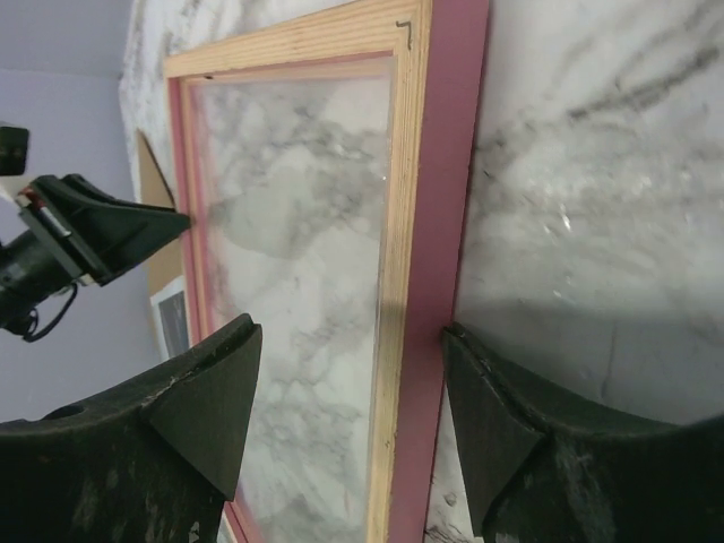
**Question:** Lateral shift needed to align the end effector with the pane at (292,155)? A rough figure will do. Don't use digits.
**Answer:** Left three centimetres.

**Question:** how much further forward from the jaw tips to the pane at (292,155)
A rough figure will do. Don't use digits.
**Answer:** Twelve centimetres.

